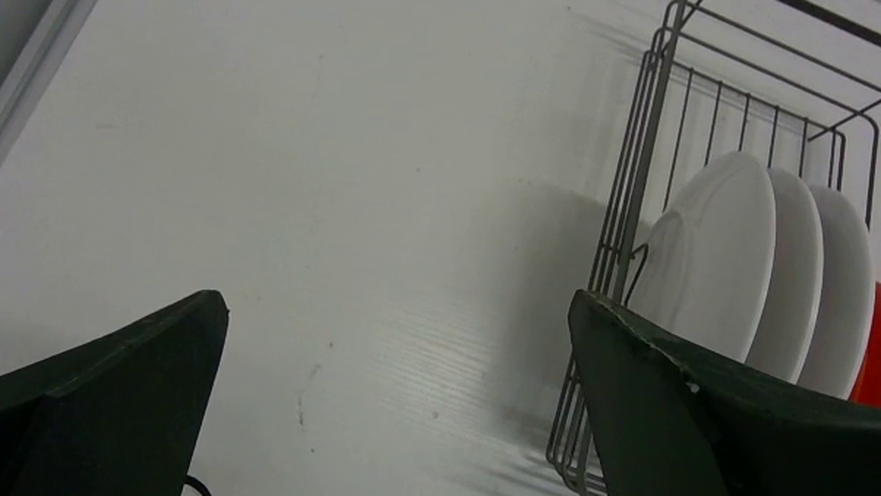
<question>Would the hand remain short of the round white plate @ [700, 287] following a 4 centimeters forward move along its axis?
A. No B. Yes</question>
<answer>B.</answer>
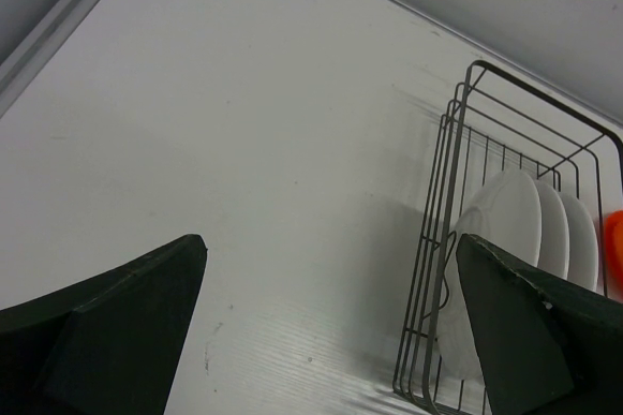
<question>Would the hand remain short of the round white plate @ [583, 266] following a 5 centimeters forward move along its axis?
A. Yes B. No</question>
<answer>A.</answer>
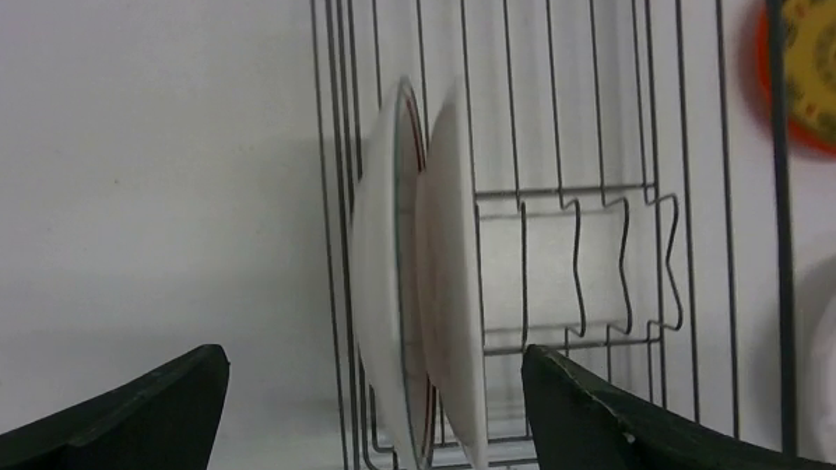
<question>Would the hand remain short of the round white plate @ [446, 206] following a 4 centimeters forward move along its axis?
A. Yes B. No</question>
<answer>A.</answer>
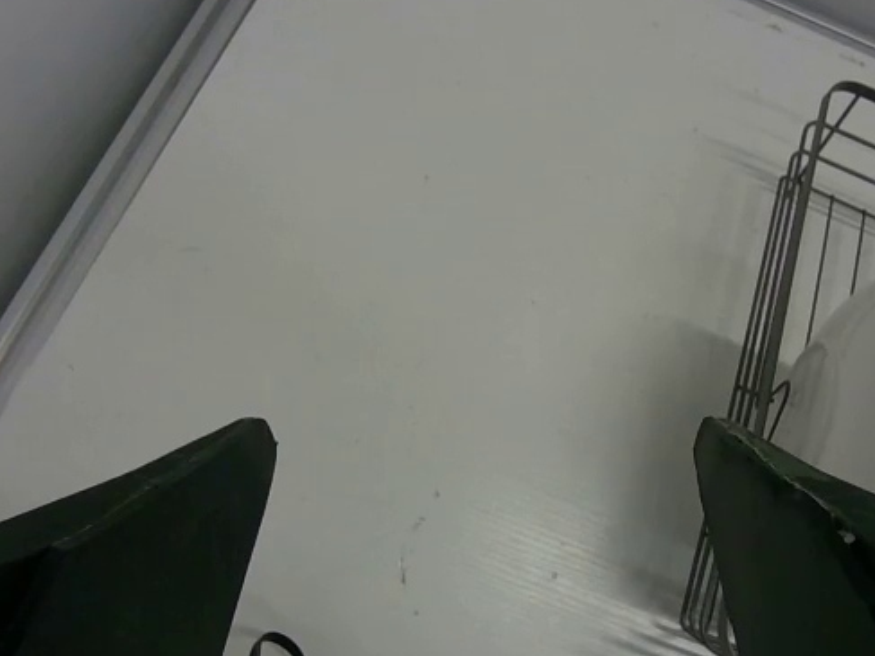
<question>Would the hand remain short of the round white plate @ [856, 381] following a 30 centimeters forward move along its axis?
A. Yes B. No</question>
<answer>B.</answer>
